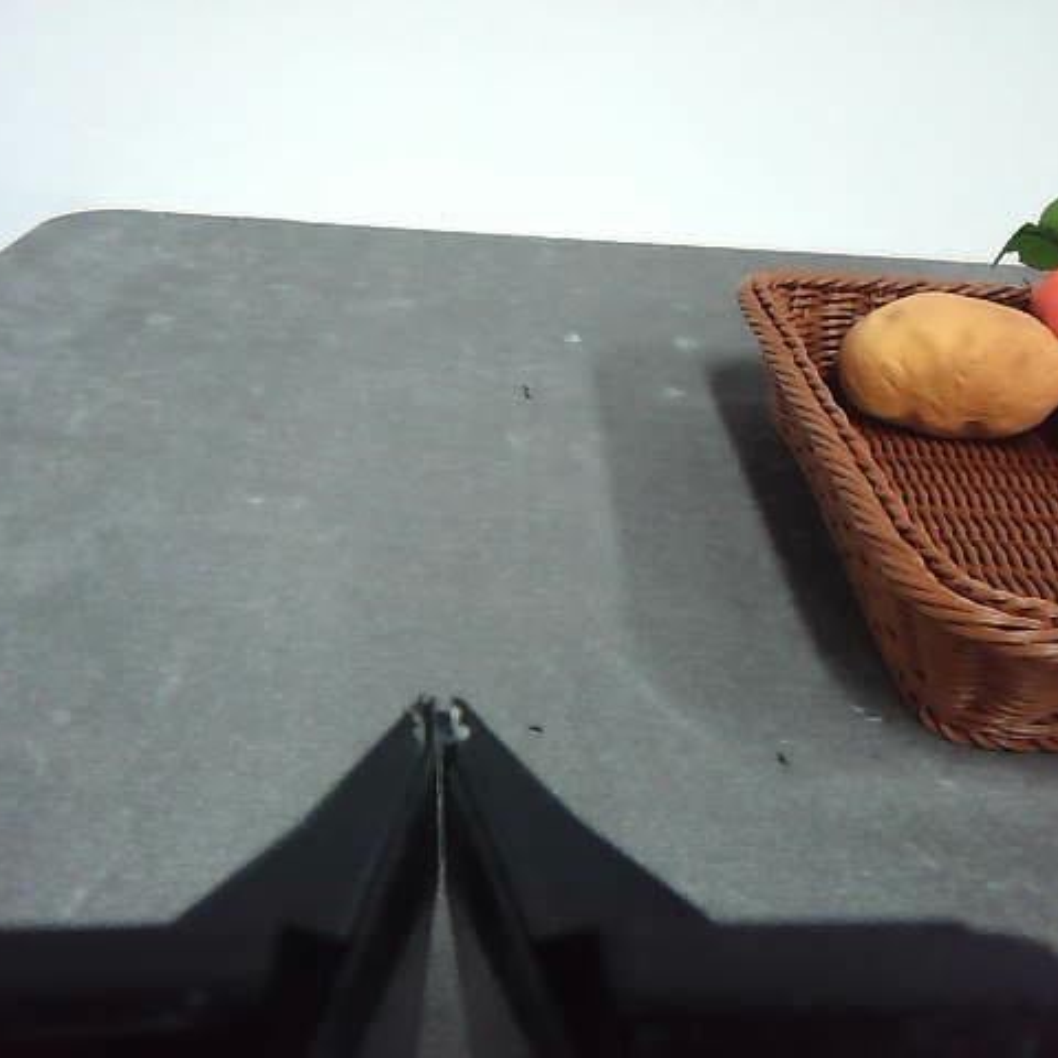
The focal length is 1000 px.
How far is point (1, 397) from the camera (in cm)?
46.1
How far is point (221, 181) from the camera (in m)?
0.714
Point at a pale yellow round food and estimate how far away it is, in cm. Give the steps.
Pixel: (944, 364)
Opposite edges: (940, 436), (970, 298)
Span in the image = √((970 − 940)² + (436 − 298)²) = 141 px
Real span ≈ 6.0 cm
Distance from the camera = focal length × real span / span in the image = 1000 × 6.0 / 141 = 42.6 cm
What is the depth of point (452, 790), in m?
0.105
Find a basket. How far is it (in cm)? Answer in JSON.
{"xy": [984, 549], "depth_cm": 37.7}
